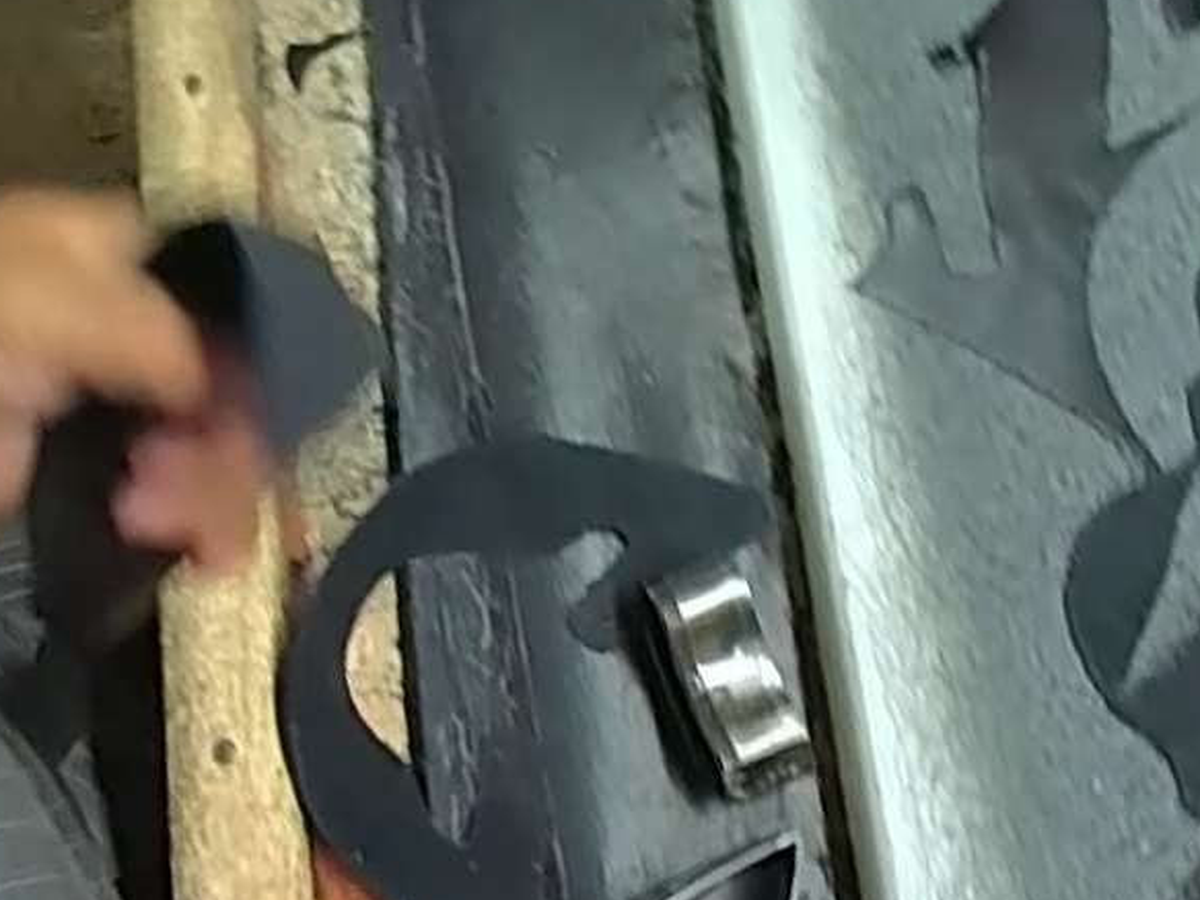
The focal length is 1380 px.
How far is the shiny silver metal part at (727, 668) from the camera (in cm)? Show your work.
Edge pixels: (683, 576), (771, 792)
Real size ≈ 8.0 cm
Size in the image = √((771 − 683)² + (792 − 576)²) = 233 px
Distance from the camera = focal length × real size / size in the image = 1380 × 8.0 / 233 = 47.4 cm
